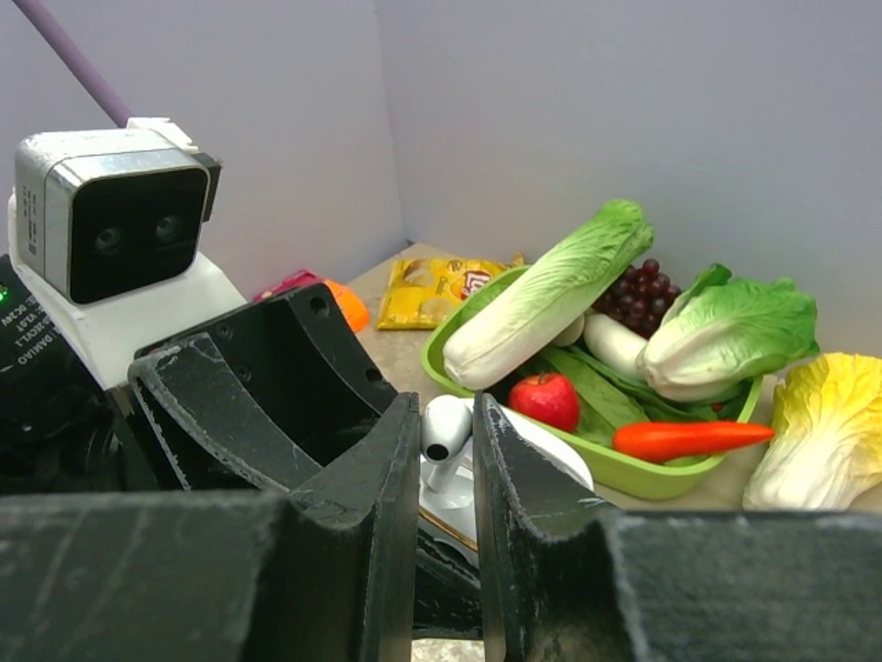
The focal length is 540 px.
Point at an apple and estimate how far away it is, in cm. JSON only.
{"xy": [547, 400], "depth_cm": 56.4}
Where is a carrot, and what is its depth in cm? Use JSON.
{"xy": [685, 439], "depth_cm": 49.8}
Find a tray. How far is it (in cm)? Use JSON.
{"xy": [648, 473], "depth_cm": 49.6}
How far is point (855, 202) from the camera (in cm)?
52.4
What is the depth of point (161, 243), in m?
0.161
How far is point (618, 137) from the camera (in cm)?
65.7
